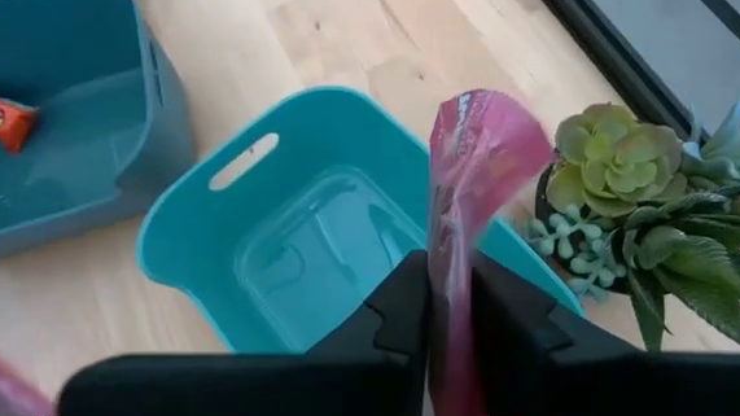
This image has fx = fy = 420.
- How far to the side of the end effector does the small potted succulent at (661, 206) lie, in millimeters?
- right: 111 millimeters
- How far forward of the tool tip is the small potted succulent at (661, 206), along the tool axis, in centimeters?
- 9.0 centimeters
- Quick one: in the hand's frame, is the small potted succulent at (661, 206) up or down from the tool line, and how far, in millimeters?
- down: 21 millimeters
